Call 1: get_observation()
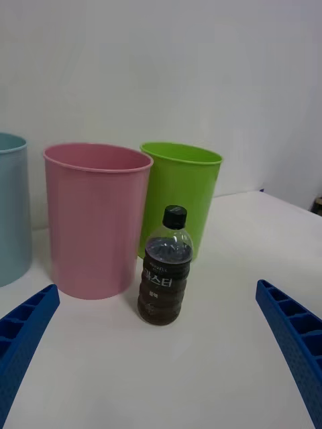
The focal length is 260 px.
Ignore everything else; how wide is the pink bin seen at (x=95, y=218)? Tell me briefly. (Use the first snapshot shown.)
roughly 5.6 in

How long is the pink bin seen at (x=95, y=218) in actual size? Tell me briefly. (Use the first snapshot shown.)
My estimate is 10.5 in.

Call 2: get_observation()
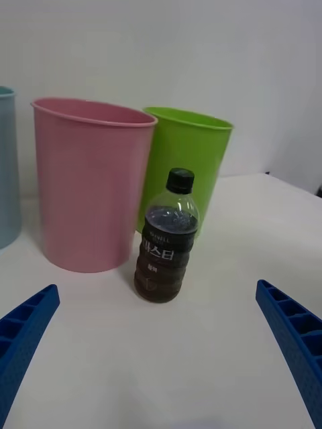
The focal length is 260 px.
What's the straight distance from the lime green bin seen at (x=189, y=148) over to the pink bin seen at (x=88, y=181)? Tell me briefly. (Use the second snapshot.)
Roughly 6.9 in.

